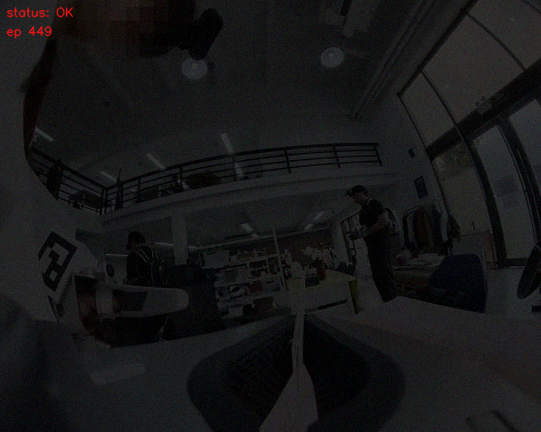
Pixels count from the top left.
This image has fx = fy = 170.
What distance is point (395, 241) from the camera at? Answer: 3.75 metres
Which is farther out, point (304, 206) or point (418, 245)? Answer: point (304, 206)
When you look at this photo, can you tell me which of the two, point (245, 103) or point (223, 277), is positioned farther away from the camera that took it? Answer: point (245, 103)
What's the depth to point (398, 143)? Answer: 3.36 metres
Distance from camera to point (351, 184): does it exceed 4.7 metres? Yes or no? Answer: no
